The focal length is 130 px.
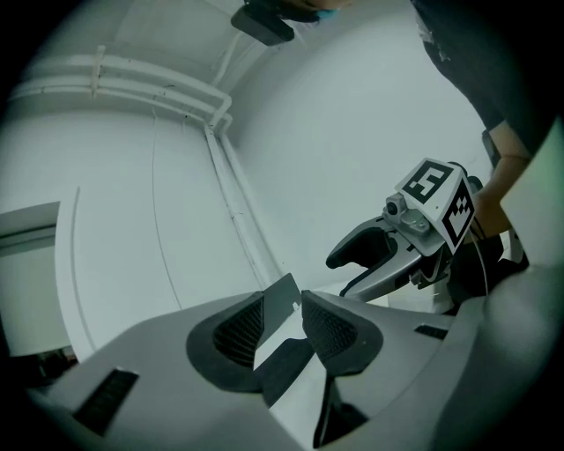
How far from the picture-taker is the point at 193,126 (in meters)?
1.083

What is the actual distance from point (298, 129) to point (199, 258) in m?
1.306

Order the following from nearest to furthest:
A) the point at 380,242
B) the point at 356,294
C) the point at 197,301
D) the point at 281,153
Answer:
the point at 356,294 < the point at 380,242 < the point at 197,301 < the point at 281,153

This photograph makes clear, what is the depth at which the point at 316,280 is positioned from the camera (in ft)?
3.391

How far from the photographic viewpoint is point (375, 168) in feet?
2.574

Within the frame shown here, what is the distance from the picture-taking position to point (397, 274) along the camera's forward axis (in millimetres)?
104

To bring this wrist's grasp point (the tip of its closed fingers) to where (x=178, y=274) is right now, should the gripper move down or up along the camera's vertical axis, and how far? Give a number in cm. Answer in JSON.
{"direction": "down", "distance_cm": 18.5}

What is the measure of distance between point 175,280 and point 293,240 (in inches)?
34.46

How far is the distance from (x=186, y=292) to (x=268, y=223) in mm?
774

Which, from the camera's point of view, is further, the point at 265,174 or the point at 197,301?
the point at 265,174

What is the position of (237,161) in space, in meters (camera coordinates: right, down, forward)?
(-0.448, -0.661, 1.223)

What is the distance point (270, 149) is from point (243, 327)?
1.437m

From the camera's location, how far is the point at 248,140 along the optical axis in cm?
138.0

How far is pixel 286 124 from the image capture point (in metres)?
1.115

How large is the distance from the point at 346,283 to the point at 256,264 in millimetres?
663

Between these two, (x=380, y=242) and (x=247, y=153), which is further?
(x=247, y=153)

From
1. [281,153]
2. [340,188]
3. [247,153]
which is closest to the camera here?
[340,188]

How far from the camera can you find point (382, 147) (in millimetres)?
739

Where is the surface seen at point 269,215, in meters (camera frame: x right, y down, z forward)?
(-0.120, -0.109, 1.228)

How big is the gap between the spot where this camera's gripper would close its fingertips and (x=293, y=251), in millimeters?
1013

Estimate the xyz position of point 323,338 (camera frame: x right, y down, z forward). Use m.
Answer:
(0.029, 0.079, 0.075)

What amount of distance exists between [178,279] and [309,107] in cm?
163.4

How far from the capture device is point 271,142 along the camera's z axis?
121.8 cm

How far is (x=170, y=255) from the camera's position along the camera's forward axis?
1.825 ft

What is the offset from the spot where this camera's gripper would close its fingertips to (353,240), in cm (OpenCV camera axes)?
(10.0, -3.2, 7.6)

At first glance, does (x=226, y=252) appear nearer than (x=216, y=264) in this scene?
No

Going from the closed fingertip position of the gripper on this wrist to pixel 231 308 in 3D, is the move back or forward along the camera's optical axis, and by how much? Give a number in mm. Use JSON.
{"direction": "back", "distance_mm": 36}
